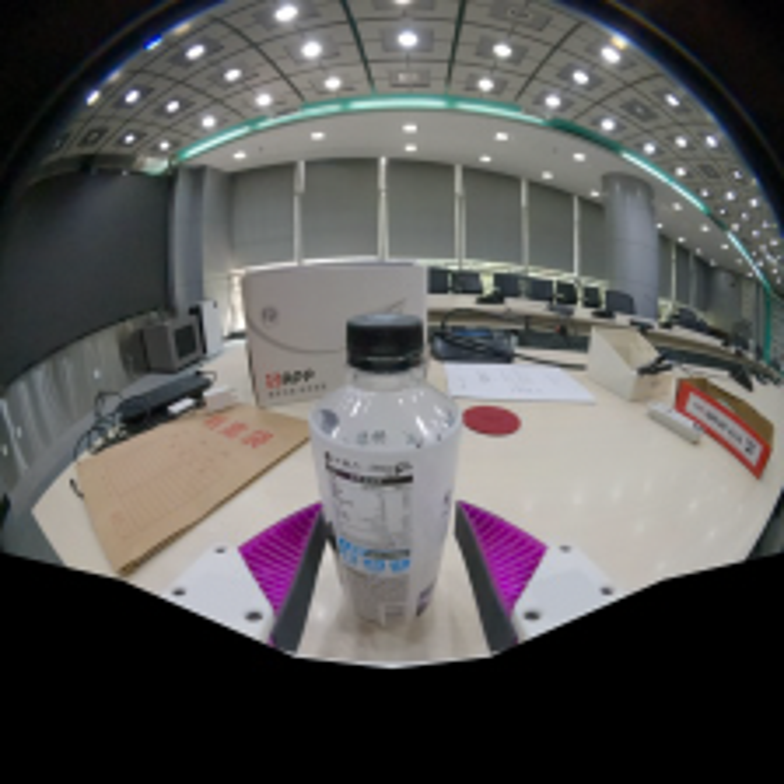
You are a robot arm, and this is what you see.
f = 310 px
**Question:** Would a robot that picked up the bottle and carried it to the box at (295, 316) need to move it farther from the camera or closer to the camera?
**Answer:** Farther.

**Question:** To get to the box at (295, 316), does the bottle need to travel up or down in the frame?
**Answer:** Up.

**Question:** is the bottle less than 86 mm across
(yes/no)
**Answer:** Yes.

